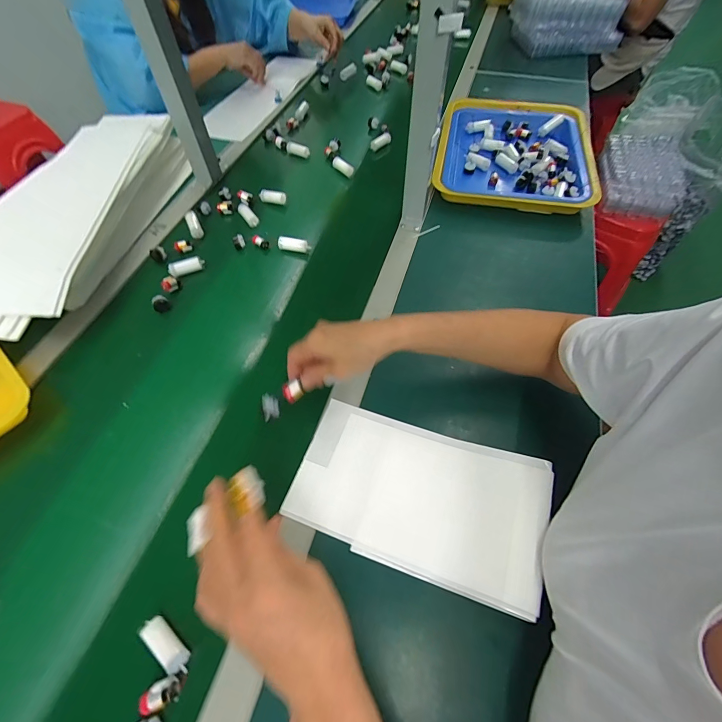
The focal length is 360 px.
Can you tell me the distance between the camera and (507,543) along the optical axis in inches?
14.15

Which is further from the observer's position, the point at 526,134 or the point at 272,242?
the point at 526,134

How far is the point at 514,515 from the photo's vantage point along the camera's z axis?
37.4 centimetres

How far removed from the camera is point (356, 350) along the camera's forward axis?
37.1 centimetres

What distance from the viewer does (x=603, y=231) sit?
1.080 metres

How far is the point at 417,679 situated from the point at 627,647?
18.8 centimetres

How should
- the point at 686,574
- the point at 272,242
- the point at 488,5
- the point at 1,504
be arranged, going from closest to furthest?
1. the point at 686,574
2. the point at 1,504
3. the point at 272,242
4. the point at 488,5

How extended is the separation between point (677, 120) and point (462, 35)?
140.9 cm

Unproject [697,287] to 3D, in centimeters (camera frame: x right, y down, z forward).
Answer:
(154.3, -33.9, 163.7)

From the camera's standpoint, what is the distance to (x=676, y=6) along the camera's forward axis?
1201mm

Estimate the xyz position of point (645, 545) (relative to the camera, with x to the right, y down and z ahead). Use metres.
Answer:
(0.186, 0.121, 0.233)

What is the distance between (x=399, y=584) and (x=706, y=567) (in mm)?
250

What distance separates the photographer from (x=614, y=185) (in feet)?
3.289

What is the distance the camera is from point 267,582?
238 millimetres

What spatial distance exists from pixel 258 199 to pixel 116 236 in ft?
0.883

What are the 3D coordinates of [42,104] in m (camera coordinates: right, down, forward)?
(-1.500, -1.212, 1.681)

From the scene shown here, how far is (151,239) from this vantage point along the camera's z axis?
643 millimetres

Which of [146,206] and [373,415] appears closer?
[373,415]

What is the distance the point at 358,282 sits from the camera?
0.862m

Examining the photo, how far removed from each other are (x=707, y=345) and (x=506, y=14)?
145.9 cm

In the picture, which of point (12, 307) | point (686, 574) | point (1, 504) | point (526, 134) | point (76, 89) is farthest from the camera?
point (76, 89)

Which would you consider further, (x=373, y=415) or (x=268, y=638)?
(x=373, y=415)

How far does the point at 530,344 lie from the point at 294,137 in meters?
0.775
